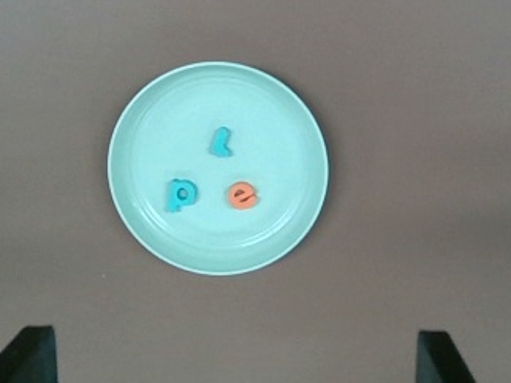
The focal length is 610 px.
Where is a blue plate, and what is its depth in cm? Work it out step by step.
Pixel: (217, 162)
Edges: (141, 91), (295, 245)
Size in pixels = sqrt((295 - 141)^2 + (245 - 91)^2) = 218 px
Actual size ≈ 20.0 cm
Distance = focal length * actual size / size in pixels = 610 * 20.0 / 218 = 56.0 cm
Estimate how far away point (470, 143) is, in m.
0.57
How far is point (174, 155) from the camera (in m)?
0.57
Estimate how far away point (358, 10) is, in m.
0.55
